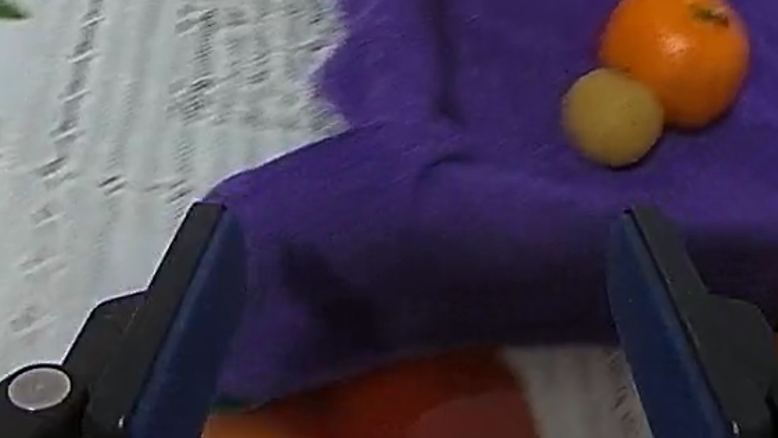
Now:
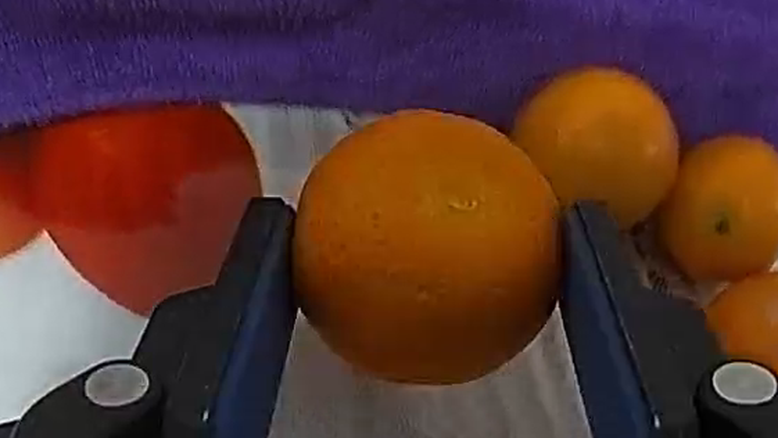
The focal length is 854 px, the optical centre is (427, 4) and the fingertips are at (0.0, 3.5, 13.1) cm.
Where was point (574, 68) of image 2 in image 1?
out of view
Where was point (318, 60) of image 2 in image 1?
[581, 307]
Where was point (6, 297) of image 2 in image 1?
out of view
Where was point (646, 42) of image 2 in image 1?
out of view
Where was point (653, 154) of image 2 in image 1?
out of view
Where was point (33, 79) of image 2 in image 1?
[337, 342]
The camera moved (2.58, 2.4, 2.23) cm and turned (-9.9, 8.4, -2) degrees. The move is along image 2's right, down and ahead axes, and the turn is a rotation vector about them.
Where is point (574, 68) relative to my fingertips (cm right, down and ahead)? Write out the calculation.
In image 1: out of view, so can't triangulate
Depth by eye ≈ 17.0 cm
Right of the camera = (x - centre x) × depth / focal length = (574 - 427) × 17.0 / 854 = 2.9 cm
Down from the camera = (y - centre y) × depth / focal length = (68 - 4) × 17.0 / 854 = 1.3 cm
Offset = (right, down, depth) - fingertips = (2.9, 1.3, 17.0) - (0.0, 3.5, 13.1) = (2.9, -2.2, 3.9) cm
If I closed now, would that point be between the fingertips? no
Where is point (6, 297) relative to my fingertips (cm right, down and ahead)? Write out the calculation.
In image 1: out of view, so can't triangulate
Depth by eye ≈ 11.5 cm
Right of the camera ≈ -6.5 cm
Down from the camera ≈ 4.5 cm
Offset = (right, down, depth) - fingertips = (-6.5, 4.5, 11.5) - (0.0, 3.5, 13.1) = (-6.5, 1.0, -1.6) cm
If I closed now, would that point be between the fingertips? no
